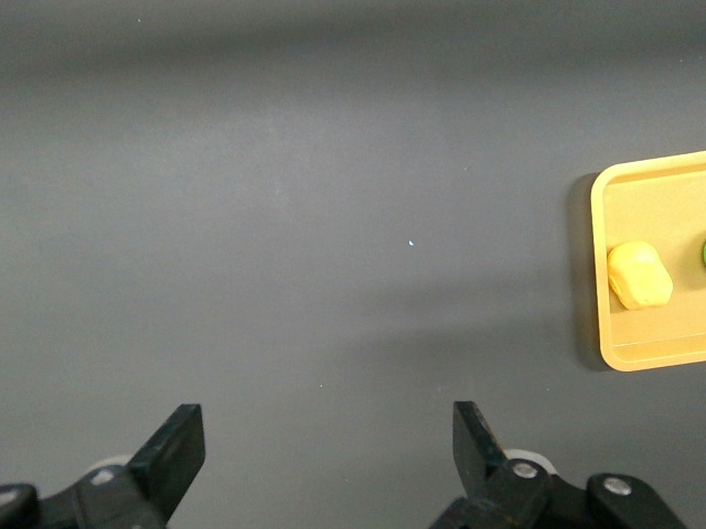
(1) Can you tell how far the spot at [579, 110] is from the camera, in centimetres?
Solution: 52.7
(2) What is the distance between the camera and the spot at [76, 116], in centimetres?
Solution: 52.9
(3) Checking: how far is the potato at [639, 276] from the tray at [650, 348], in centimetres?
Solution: 12.4
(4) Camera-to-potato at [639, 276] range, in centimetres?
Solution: 50.7
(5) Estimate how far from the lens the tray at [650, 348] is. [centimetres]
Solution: 56.2
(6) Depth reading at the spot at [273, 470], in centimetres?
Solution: 60.2
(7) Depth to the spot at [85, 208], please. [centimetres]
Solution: 54.7
